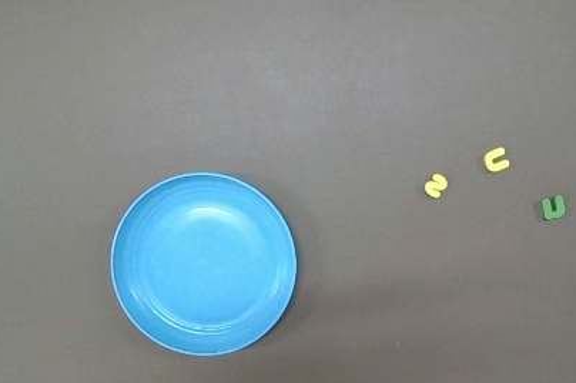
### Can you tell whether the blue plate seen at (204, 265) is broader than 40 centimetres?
No

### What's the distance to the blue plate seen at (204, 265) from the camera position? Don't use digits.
Sixty-one centimetres

